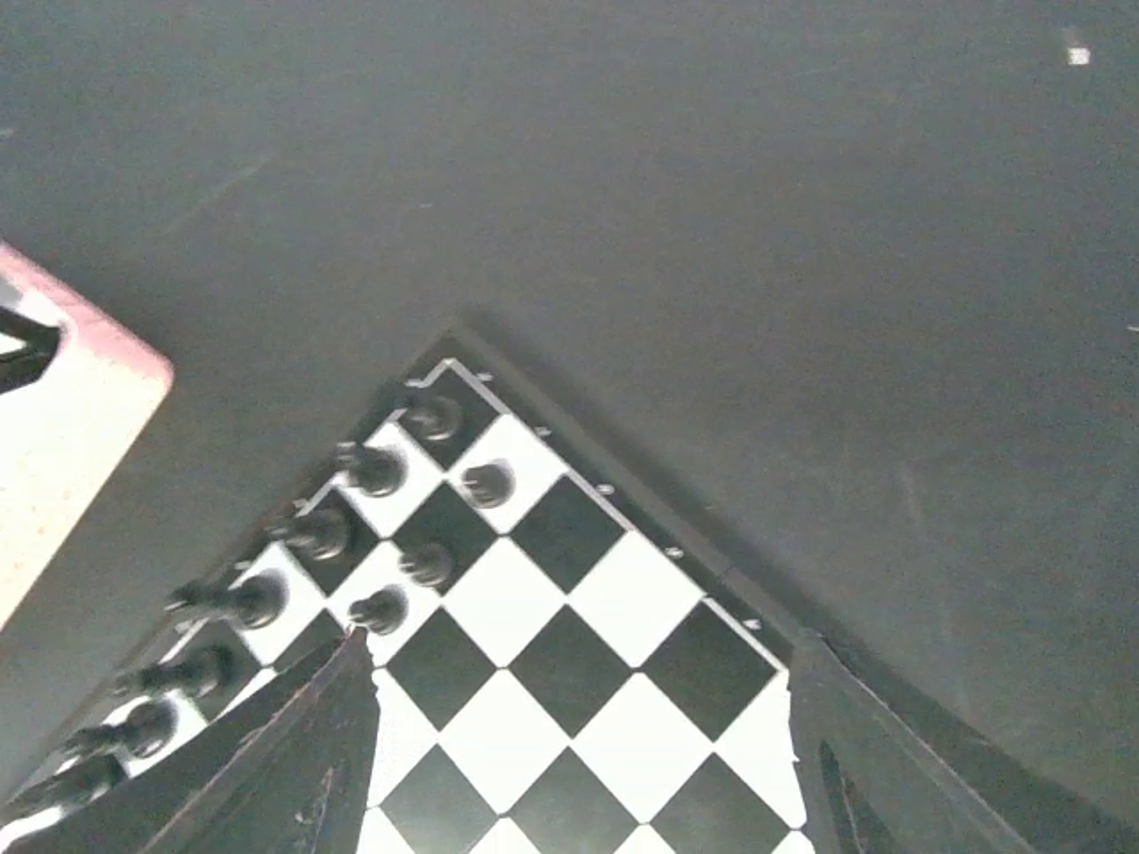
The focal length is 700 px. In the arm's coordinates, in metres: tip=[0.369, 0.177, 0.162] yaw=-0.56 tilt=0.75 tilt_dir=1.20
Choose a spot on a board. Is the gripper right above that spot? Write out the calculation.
Board: at (582, 694)
Spot straight below the gripper: (654, 648)
Offset right in the picture ≈ -0.024 m
Offset up in the picture ≈ -0.014 m
Picture right, in the arm's axes = (cos(yaw), sin(yaw)) = (cos(-0.56), sin(-0.56)) = (0.847, -0.531)
Picture up, in the arm's axes = (-sin(yaw), cos(yaw)) = (0.531, 0.847)
Move = offset right * picture right + offset up * picture up = -0.024 * (0.847, -0.531) + (-0.014) * (0.531, 0.847) = (-0.028, 0.001) m
New position = tip + move = (0.369, 0.177) + (-0.028, 0.001) = (0.341, 0.178) m
Length of the move = sqrt((-0.028)^2 + 0.001^2) = 0.028 m
Lined up (within 0.02 m)? 0.028 >= 0.02, so no
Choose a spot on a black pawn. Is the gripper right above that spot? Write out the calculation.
Black pawn: at (374, 470)
Spot straight below the gripper: (654, 648)
Offset right in the picture ≈ -0.096 m
Offset up in the picture ≈ 0.060 m
Picture right, in the arm's axes = (cos(yaw), sin(yaw)) = (cos(-0.56), sin(-0.56)) = (0.847, -0.531)
Picture up, in the arm's axes = (-sin(yaw), cos(yaw)) = (0.531, 0.847)
Move = offset right * picture right + offset up * picture up = -0.096 * (0.847, -0.531) + 0.060 * (0.531, 0.847) = (-0.049, 0.102) m
New position = tip + move = (0.369, 0.177) + (-0.049, 0.102) = (0.320, 0.279) m
Length of the move = sqrt((-0.049)^2 + 0.102^2) = 0.113 m
Lined up (within 0.02 m)? 0.113 >= 0.02, so no
